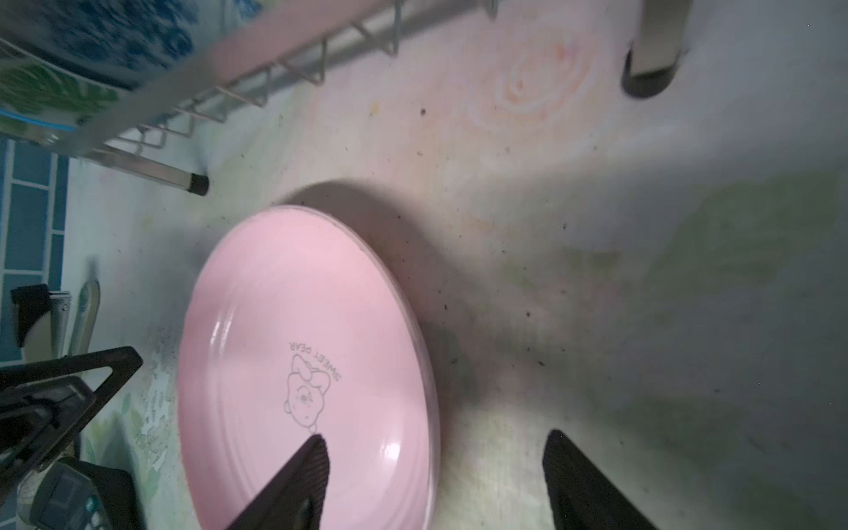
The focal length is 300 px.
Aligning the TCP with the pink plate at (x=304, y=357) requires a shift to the left.
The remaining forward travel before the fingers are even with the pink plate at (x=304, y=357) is eight centimetres.
